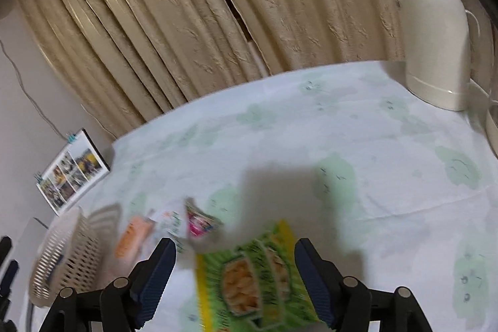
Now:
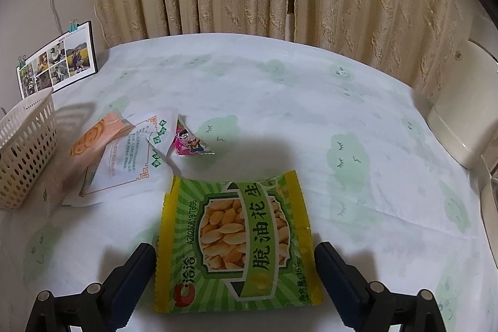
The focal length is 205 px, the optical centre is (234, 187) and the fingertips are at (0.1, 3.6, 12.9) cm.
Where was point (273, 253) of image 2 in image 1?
[277, 291]
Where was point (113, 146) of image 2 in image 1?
[145, 243]
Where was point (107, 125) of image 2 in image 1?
[136, 228]
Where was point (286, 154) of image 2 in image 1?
[278, 202]
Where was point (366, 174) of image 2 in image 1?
[354, 189]
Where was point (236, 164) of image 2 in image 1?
[240, 226]
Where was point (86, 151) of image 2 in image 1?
[127, 252]
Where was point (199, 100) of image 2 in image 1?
[199, 177]
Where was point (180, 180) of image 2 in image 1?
[202, 255]
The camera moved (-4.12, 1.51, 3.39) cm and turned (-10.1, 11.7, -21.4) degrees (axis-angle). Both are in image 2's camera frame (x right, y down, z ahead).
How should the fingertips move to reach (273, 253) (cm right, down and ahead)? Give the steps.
In image 1: (277, 291)
Lens distortion: noticeable, but triangulation still works here
Corrected for the turn = (277, 291) rotated by (10.1, -11.7, 21.4) degrees = (203, 249)
Parallax in x = 203 − 273 = -70 px
Pixels from centre = 203 − 234 = -31 px
Depth = (focal length × move right − pixels from centre × move ahead) ÷ parallax = (205 × (-4.12) − (-31) × 3.39) ÷ (-70) = (-844.6 − (-105.09)) ÷ (-70) = -739.51 ÷ (-70) = 10.6 cm
Right of the camera ≈ 2.1 cm
Down from the camera ≈ 3.6 cm
From the fingertips = (right, down, depth) − fingertips = (2.1, 3.6, 10.6) − (0.1, 3.6, 12.9) = (2.0, 0.0, -2.3) cm
Would the fingertips close on that exact spot? maybe
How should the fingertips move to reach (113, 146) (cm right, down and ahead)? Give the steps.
In image 1: (145, 243)
Lens distortion: too large to triangulate
Depth ≈ 14.2 cm
Right of the camera ≈ -9.8 cm
Down from the camera ≈ -3.4 cm
From the fingertips = (right, down, depth) − fingertips = (-9.8, -3.4, 14.2) − (0.1, 3.6, 12.9) = (-9.9, -7.0, 1.3) cm
Would the fingertips close on that exact spot? no
